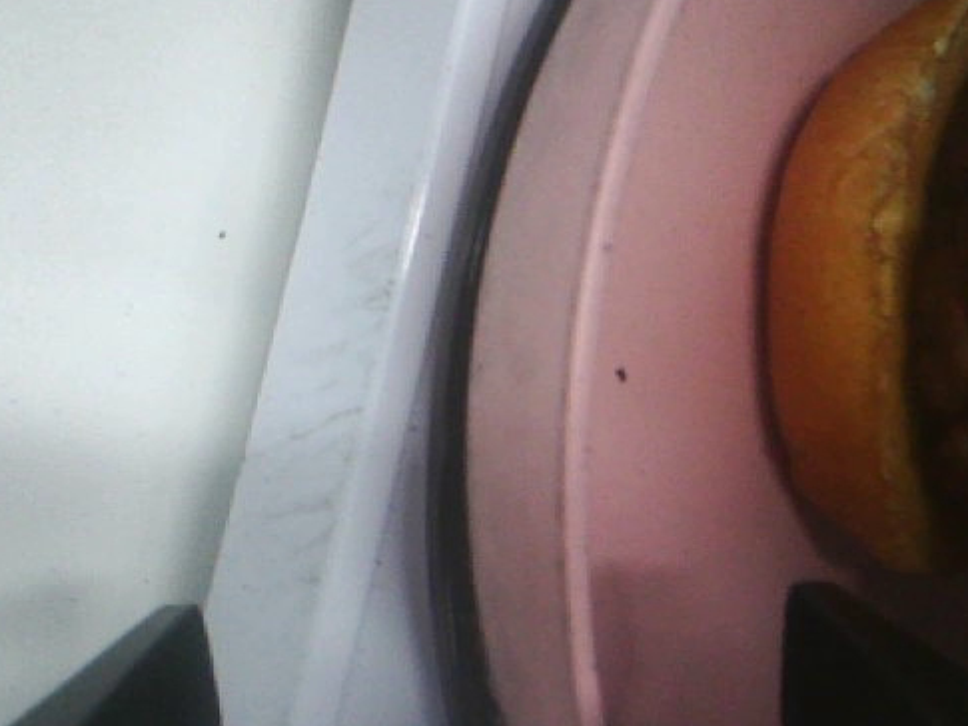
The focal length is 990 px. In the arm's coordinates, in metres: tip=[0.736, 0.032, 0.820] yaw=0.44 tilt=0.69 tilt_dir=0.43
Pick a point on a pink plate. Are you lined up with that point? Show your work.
Pink plate: pixel (675, 463)
Going straight down, the gripper lands at: (487, 663)
Error right in the image ≈ 0.056 m
Error up in the image ≈ 0.004 m
Image right, in the arm's axes = (cos(yaw), sin(yaw)) = (cos(0.44), sin(0.44)) = (0.905, 0.426)
Image up, in the arm's axes = (-sin(yaw), cos(yaw)) = (-0.426, 0.905)
Move = error right * image right + error up * image up = 0.056 * (0.905, 0.426) + 0.004 * (-0.426, 0.905) = (0.049, 0.027) m
Goal = tip + move = (0.736, 0.032) + (0.049, 0.027) = (0.785, 0.059) m
Distance to move = sqrt(0.049^2 + 0.027^2) = 0.056 m
Lined up (within 0.02 m)? 0.056 >= 0.02, so no
